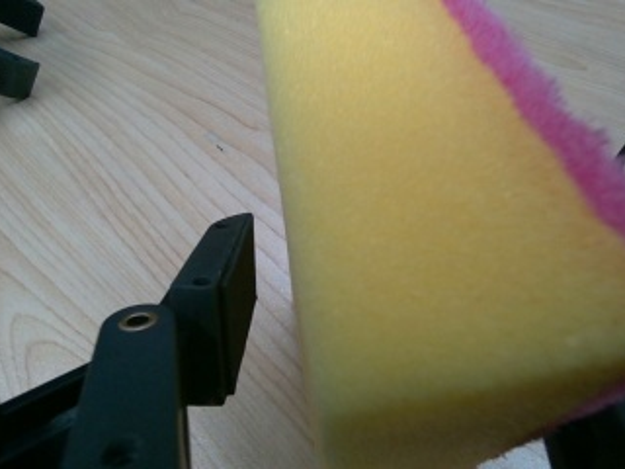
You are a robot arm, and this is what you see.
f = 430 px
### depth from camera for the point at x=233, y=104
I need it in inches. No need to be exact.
9 inches

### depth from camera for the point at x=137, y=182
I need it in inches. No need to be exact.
8 inches

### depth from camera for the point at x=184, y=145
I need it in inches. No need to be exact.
8 inches

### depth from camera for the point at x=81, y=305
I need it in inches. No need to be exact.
6 inches

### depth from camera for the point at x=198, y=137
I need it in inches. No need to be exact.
8 inches

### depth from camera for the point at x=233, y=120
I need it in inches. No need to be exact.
9 inches

